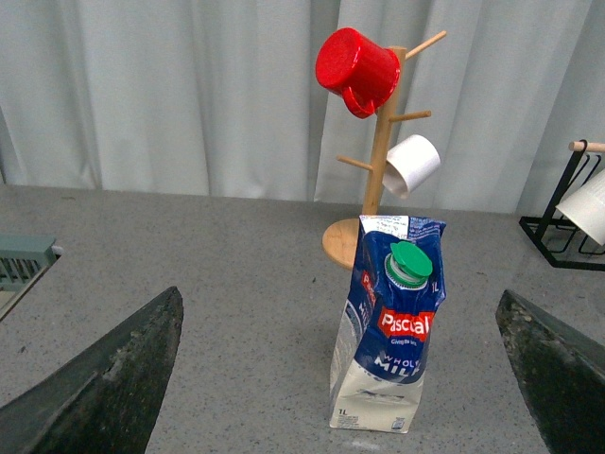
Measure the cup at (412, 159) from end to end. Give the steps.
True span ≈ 8.7 cm
Edges: (384, 186), (430, 143)
Span in the image = sqrt((430 - 384)^2 + (186 - 143)^2) = 63 px
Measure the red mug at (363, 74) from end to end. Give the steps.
True span ≈ 9.3 cm
Edges: (326, 40), (388, 97)
Span in the image = sqrt((388 - 326)^2 + (97 - 40)^2) = 84 px
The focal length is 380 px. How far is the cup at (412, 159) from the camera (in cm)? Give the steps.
Depth = focal length * true span / span in the image = 380 * 8.7 / 63 = 52.5 cm
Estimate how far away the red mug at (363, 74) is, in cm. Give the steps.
Depth = focal length * true span / span in the image = 380 * 9.3 / 84 = 42.1 cm
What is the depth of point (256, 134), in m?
0.647
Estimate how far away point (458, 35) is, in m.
0.544
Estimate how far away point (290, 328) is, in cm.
45.2
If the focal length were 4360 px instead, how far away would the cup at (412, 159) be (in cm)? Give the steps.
Depth = focal length * true span / span in the image = 4360 * 8.7 / 63 = 602.1 cm
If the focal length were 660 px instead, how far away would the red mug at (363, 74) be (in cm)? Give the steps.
Depth = focal length * true span / span in the image = 660 * 9.3 / 84 = 73.1 cm
